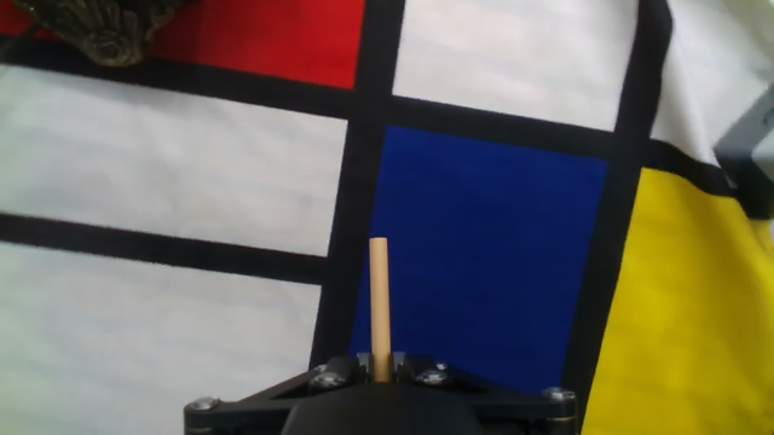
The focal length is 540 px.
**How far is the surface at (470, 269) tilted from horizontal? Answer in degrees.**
0

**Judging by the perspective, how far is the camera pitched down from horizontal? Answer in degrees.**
81

